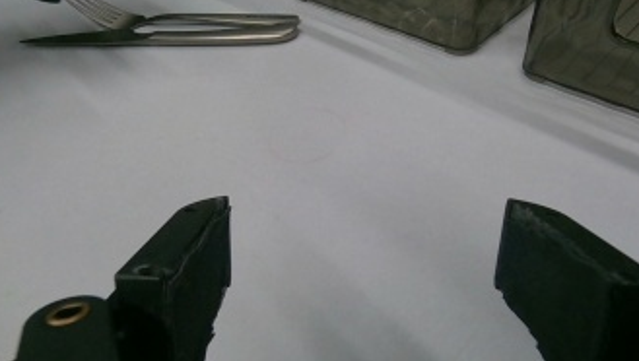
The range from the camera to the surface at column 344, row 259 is 16.1 cm.
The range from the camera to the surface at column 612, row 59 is 17.7 cm.
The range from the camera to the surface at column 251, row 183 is 19.7 cm.
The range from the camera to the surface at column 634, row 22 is 16.4 cm.
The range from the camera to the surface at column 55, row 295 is 17.5 cm.
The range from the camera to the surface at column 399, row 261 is 15.7 cm.
